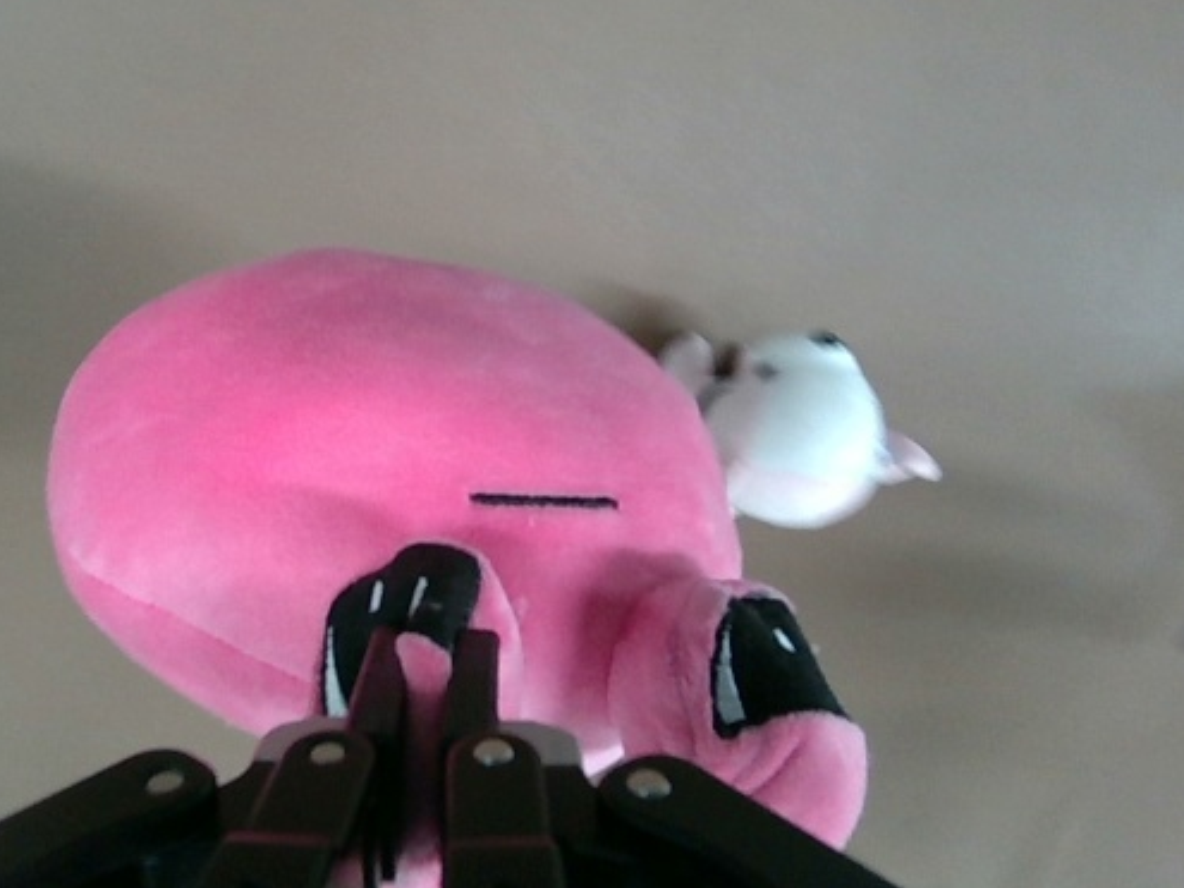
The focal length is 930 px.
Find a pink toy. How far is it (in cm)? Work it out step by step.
Location: (300, 417)
Edges: (53, 441), (739, 573)
Size in pixels = sqrt((739 - 53)^2 + (573 - 441)^2) = 699 px
Actual size ≈ 14.8 cm
Distance from the camera = focal length * actual size / size in pixels = 930 * 14.8 / 699 = 19.7 cm
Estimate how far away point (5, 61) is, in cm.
49.0
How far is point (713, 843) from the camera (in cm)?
9.9
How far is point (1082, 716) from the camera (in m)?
0.876
